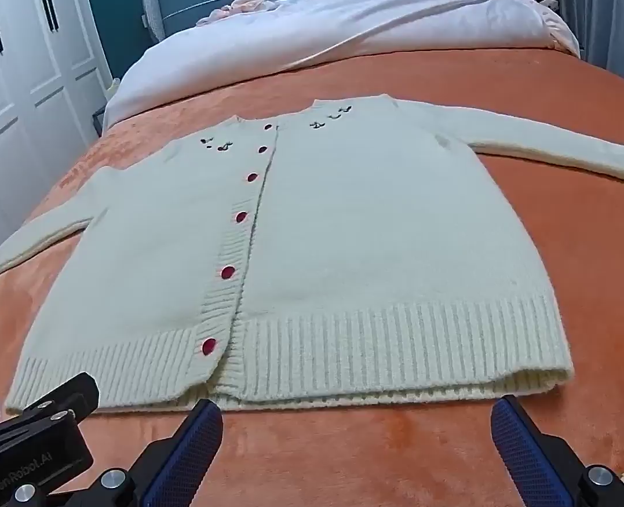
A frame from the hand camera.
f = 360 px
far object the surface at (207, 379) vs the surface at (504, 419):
surface at (207, 379)
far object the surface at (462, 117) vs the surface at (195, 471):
surface at (462, 117)
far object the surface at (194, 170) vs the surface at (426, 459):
surface at (194, 170)
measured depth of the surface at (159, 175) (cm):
52.6
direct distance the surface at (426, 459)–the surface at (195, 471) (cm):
13.8
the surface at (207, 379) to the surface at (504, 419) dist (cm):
18.1
